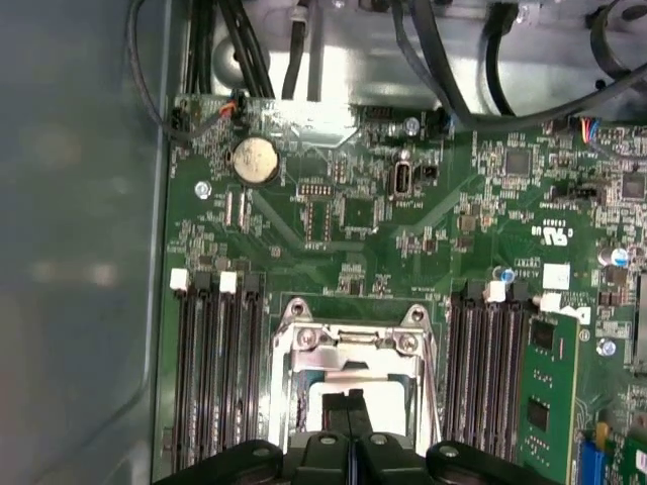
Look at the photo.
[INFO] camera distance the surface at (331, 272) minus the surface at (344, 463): 9.1 cm.
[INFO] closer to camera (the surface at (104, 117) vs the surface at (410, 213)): The surface at (104, 117).
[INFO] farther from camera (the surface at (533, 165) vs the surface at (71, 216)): The surface at (533, 165).
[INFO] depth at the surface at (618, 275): 18.7 cm.
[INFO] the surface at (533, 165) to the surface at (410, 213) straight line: 6.4 cm.
